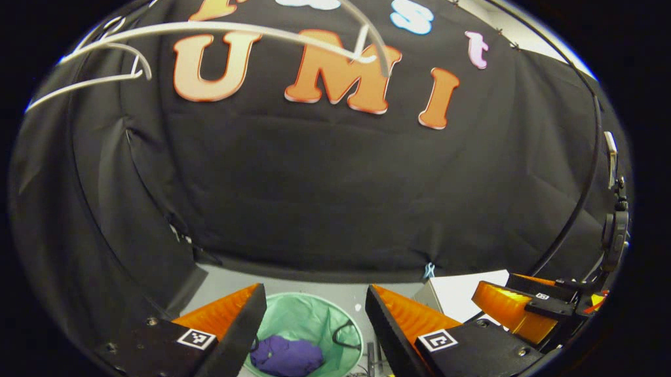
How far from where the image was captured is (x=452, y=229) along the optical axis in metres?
0.89

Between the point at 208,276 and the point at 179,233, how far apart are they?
33.2cm

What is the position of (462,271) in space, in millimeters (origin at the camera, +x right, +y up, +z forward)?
(824, -578, 1050)

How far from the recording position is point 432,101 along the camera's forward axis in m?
0.60

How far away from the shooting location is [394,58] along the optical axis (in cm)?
53.0

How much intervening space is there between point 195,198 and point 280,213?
1.374 ft

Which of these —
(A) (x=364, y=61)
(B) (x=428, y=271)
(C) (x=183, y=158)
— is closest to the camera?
(A) (x=364, y=61)

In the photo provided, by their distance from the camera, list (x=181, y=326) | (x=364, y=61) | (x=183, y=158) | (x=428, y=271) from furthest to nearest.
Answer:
(x=428, y=271), (x=183, y=158), (x=364, y=61), (x=181, y=326)

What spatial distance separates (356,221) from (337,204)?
142mm

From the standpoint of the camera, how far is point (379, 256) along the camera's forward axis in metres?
1.07

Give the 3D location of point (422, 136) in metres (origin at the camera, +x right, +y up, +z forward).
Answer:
(0.310, 0.213, 0.682)

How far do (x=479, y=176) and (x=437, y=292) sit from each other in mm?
536

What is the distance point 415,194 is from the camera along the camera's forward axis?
0.82 meters

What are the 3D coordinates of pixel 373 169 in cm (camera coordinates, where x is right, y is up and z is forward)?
(14.5, 8.4, 78.0)

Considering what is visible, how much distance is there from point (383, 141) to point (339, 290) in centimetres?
95.7

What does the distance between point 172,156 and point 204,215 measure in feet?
1.19

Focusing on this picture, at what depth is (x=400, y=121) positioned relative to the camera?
0.67 meters

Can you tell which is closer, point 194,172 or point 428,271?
point 194,172

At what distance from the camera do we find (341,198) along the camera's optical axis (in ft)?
2.82

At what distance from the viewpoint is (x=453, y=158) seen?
701mm

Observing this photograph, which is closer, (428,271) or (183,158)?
(183,158)

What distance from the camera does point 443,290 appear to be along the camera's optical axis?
57.4cm

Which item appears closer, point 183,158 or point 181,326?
point 181,326
